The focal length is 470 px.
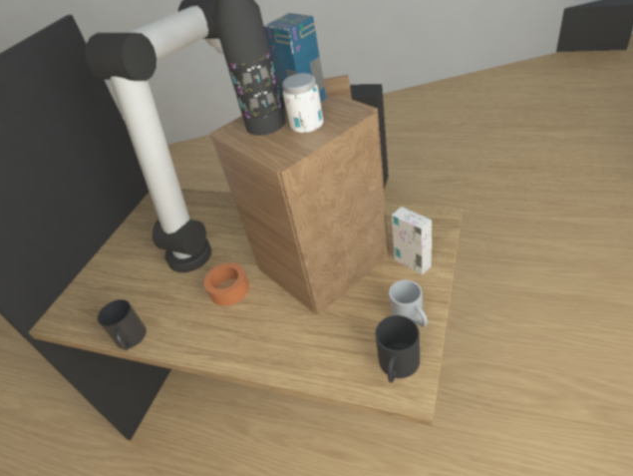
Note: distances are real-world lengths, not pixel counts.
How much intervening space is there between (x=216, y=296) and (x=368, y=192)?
47.6cm

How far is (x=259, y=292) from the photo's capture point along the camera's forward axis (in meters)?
1.253

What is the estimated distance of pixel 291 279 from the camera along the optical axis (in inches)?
45.55

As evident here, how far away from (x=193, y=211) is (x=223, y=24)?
0.820 m

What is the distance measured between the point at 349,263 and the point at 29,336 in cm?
90.1

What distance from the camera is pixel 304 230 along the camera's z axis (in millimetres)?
990

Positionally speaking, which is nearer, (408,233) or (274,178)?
(274,178)

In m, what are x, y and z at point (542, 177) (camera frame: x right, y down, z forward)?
(1.166, -0.313, 2.419)

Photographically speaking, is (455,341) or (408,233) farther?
(455,341)

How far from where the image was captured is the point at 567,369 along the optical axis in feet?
5.432

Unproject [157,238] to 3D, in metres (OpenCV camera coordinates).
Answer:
(-0.445, 0.003, 1.312)

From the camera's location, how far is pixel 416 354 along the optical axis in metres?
0.972

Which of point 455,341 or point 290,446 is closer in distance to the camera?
point 290,446

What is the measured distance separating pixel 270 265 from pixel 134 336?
381 mm

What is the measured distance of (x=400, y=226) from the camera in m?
1.151

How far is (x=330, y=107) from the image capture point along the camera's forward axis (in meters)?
1.027

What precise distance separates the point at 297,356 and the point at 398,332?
239 millimetres

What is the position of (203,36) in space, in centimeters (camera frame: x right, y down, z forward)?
(-29.6, -53.0, 123.7)

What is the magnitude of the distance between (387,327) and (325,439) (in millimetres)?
782

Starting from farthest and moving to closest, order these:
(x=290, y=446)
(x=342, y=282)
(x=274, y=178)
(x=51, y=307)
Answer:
(x=290, y=446), (x=51, y=307), (x=342, y=282), (x=274, y=178)

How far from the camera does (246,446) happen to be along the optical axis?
64.62 inches

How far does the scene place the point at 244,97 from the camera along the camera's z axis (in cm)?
93.2

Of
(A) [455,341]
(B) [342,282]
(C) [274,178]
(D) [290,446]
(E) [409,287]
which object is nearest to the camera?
(C) [274,178]
